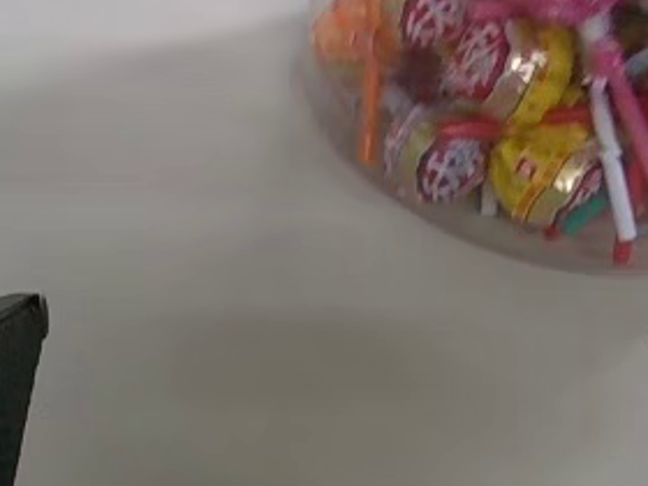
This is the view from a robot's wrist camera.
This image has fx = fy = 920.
estimated depth of the surface at <357, 153>: 7.6 in
the surface at <383, 246> depth from viewpoint: 7.7 in
the surface at <443, 15> camera distance: 6.4 in
the surface at <443, 15> to the surface at <359, 84> straight line: 1.1 in
sensor-to-surface at <376, 181> distance: 7.6 in
d(the surface at <426, 65>, the surface at <383, 246>): 1.7 in
